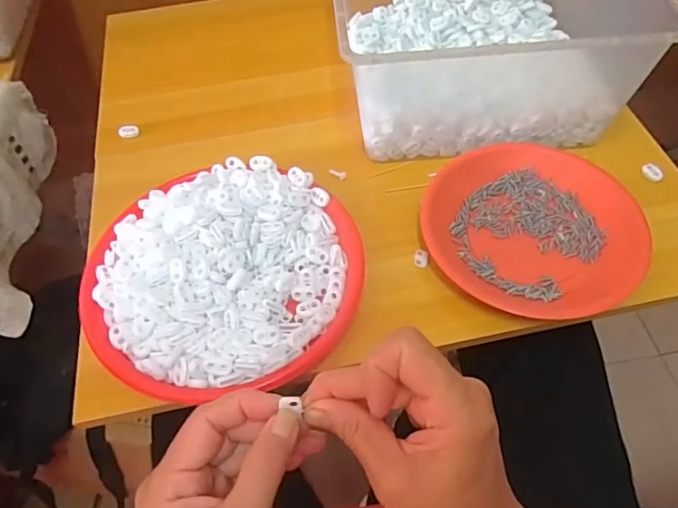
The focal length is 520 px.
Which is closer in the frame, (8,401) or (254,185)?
(254,185)

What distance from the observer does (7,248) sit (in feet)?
1.881

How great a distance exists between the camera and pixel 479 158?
0.516 m

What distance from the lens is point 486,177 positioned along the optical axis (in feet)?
1.710

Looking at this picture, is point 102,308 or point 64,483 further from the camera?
point 64,483

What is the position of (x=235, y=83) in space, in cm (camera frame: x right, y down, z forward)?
(-12.8, -21.0, 64.4)

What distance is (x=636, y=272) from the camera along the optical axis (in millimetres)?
444

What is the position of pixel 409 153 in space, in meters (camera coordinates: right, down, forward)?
(0.073, -0.104, 0.541)

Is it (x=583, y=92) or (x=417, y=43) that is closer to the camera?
(x=583, y=92)

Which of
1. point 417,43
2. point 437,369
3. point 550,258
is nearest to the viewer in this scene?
point 437,369

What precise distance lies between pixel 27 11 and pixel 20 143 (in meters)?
0.208

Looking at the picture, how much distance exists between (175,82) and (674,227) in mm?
564

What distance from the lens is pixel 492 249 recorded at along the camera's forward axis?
0.484 m

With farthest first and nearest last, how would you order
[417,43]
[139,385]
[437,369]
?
[417,43], [139,385], [437,369]

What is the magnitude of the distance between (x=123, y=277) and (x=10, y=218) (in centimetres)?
23.6

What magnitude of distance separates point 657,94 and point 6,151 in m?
1.031

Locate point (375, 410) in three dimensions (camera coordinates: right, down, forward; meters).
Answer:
(0.017, 0.074, 0.245)

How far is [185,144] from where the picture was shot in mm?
606

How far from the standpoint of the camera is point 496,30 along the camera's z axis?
601mm

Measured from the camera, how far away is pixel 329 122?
0.630 m

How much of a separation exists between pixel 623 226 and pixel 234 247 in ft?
1.160

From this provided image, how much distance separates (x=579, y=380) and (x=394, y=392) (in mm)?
308

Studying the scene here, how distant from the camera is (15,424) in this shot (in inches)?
26.27
